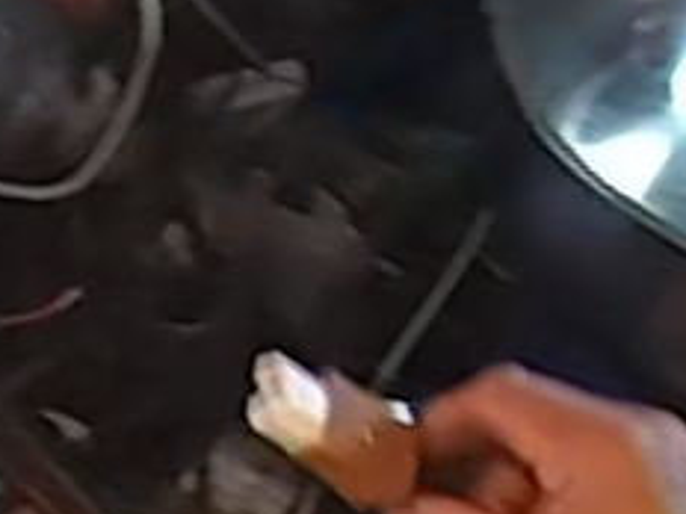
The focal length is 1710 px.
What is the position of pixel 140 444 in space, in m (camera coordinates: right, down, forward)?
(-0.109, 0.102, 0.924)

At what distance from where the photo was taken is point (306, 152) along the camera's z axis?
105.6 centimetres

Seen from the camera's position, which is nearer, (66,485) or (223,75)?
(66,485)

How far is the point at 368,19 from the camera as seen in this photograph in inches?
43.62

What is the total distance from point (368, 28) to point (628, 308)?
0.903ft

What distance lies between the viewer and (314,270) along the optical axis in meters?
0.96

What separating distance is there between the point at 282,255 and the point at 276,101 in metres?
0.13

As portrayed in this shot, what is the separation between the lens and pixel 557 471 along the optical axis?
0.52 metres

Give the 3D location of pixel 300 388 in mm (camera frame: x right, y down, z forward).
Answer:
(-13, 40, 529)

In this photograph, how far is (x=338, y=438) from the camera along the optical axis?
0.54 meters

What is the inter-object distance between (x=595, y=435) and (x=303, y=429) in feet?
0.28

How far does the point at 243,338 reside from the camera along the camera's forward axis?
3.055ft

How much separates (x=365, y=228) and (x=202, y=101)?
0.13m

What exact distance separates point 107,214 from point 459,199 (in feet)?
0.70

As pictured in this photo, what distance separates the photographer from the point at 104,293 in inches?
35.25

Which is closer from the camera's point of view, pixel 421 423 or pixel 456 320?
pixel 421 423

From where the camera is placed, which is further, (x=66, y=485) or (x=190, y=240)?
(x=190, y=240)

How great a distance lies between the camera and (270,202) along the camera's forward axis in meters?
0.95

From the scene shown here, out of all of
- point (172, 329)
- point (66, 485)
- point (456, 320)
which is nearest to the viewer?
point (66, 485)

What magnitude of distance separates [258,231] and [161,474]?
0.471 feet

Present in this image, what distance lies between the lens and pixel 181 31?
1.02 metres

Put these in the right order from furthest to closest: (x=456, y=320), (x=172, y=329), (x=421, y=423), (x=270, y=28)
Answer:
1. (x=270, y=28)
2. (x=456, y=320)
3. (x=172, y=329)
4. (x=421, y=423)

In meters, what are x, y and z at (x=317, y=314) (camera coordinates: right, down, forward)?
(-0.014, 0.032, 0.958)
